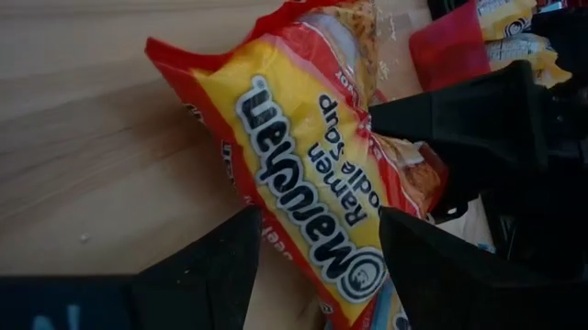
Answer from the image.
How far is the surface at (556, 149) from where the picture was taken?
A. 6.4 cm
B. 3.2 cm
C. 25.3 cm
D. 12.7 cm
D. 12.7 cm
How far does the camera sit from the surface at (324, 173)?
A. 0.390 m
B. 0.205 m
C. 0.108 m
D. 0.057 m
C. 0.108 m
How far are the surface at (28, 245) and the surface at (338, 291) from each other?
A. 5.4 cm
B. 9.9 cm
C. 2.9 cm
B. 9.9 cm
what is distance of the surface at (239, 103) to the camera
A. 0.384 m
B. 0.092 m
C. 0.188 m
B. 0.092 m
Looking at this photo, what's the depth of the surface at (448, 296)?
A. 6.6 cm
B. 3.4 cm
A. 6.6 cm
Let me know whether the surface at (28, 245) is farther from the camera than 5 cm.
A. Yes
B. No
A. Yes
